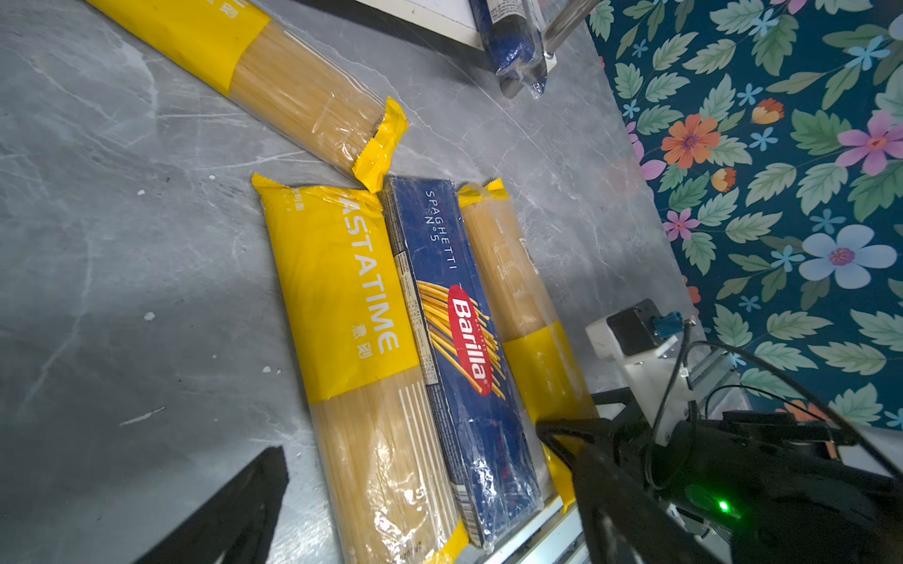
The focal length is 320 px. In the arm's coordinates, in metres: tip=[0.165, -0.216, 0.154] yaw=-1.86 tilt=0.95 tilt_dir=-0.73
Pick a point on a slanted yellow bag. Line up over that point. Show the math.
Slanted yellow bag: pixel (381, 453)
Spot straight below the gripper: (324, 440)
Error right in the image ≈ 0.033 m
Error up in the image ≈ -0.008 m
Image right, in the arm's axes = (cos(yaw), sin(yaw)) = (cos(-1.86), sin(-1.86)) = (-0.285, -0.958)
Image up, in the arm's axes = (-sin(yaw), cos(yaw)) = (0.958, -0.285)
Move = error right · image right + error up · image up = 0.033 · (-0.285, -0.958) + (-0.008) · (0.958, -0.285) = (-0.017, -0.029) m
Target = tip + move = (0.165, -0.216) + (-0.017, -0.029) = (0.148, -0.245) m
Distance to move = √((-0.017)² + (-0.029)²) = 0.034 m
Lined up already (within 0.02 m)? 0.034 ≥ 0.02, so no
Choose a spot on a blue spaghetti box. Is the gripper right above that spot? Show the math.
Blue spaghetti box: pixel (471, 390)
Spot straight below the gripper: (324, 440)
Error right in the image ≈ 0.097 m
Error up in the image ≈ 0.028 m
Image right, in the arm's axes = (cos(yaw), sin(yaw)) = (cos(-1.86), sin(-1.86)) = (-0.285, -0.958)
Image up, in the arm's axes = (-sin(yaw), cos(yaw)) = (0.958, -0.285)
Move = error right · image right + error up · image up = 0.097 · (-0.285, -0.958) + 0.028 · (0.958, -0.285) = (-0.001, -0.101) m
Target = tip + move = (0.165, -0.216) + (-0.001, -0.101) = (0.164, -0.317) m
Distance to move = √((-0.001)² + (-0.101)²) = 0.101 m
Lined up (within 0.02 m)? 0.101 ≥ 0.02, so no
